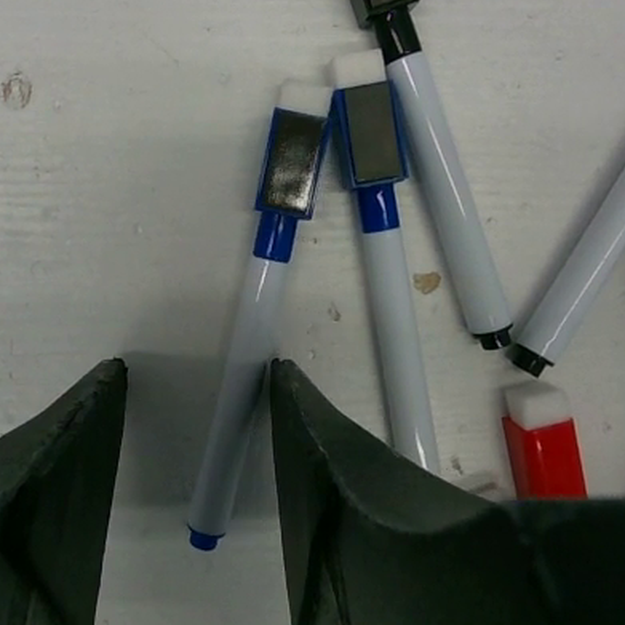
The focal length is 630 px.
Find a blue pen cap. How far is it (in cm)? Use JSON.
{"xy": [296, 144], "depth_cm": 13.8}
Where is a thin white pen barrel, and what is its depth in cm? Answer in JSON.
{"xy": [433, 152], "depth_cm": 14.1}
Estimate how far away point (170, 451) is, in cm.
15.2
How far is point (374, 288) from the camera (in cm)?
14.7
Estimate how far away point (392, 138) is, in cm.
13.9
